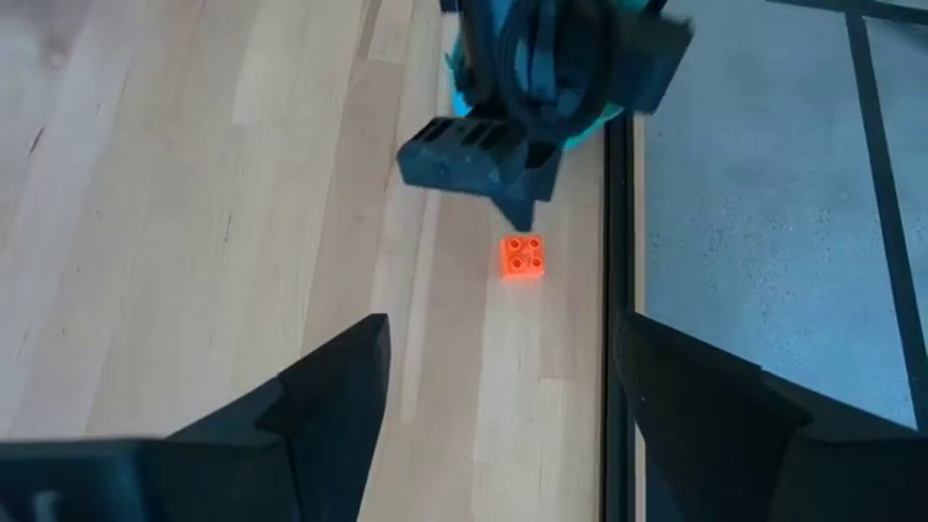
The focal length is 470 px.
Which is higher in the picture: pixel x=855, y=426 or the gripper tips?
In the picture, the gripper tips appear higher than pixel x=855, y=426.
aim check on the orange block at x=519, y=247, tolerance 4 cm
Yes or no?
No.
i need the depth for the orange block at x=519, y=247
That's 38.9 cm.
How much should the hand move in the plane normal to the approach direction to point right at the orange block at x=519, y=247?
The gripper should go 3.7 cm to the right and 7.1 cm down.
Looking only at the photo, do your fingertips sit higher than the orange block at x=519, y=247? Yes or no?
No.
